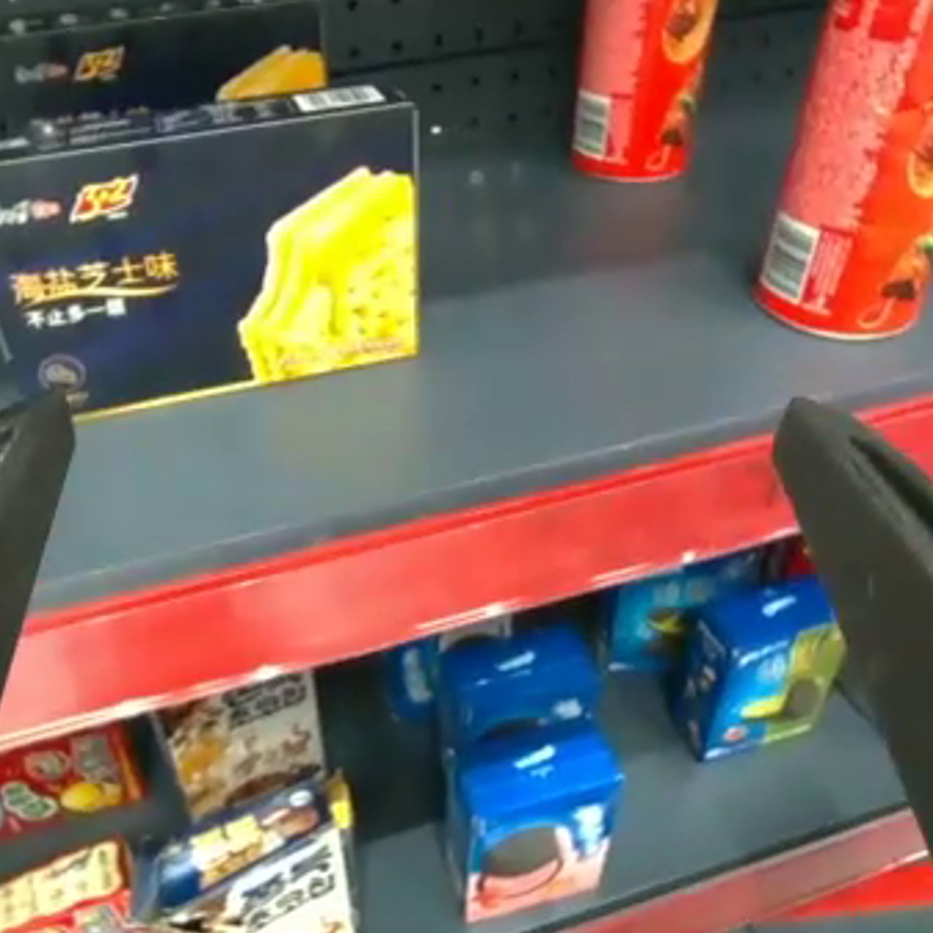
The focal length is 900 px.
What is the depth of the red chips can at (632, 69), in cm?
47.6
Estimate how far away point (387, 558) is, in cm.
31.0
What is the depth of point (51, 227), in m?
0.317
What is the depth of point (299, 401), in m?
0.368
